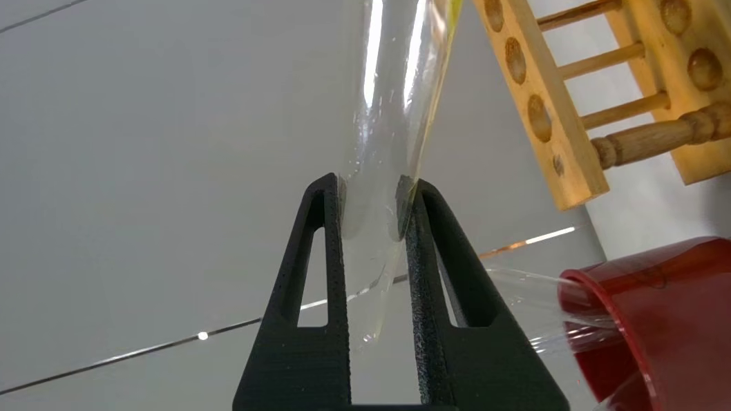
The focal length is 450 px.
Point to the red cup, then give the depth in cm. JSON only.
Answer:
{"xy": [689, 333], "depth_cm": 18.1}

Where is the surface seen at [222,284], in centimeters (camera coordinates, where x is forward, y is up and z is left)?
(42.0, -7.6, 13.7)

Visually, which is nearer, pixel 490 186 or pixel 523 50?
pixel 523 50

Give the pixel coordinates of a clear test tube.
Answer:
(388,64)

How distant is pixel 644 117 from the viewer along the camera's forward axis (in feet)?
0.92

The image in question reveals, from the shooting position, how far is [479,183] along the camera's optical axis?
1.367ft

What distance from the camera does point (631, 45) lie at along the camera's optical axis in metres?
0.24

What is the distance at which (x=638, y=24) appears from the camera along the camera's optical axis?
0.24 meters

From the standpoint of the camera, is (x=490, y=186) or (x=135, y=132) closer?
(x=490, y=186)

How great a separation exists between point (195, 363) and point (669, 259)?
1.248ft

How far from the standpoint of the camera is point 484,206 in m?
0.41

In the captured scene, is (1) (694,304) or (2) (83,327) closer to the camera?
(1) (694,304)

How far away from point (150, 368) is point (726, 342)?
0.43 m

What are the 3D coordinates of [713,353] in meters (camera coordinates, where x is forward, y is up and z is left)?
(0.179, -0.056, -0.132)

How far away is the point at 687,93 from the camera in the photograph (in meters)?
0.22

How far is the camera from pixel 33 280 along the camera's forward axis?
0.43 m

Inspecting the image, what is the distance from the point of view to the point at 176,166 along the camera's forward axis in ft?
1.44

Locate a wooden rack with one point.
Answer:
(585,98)

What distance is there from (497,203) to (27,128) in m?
0.49

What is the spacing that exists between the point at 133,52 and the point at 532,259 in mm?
452
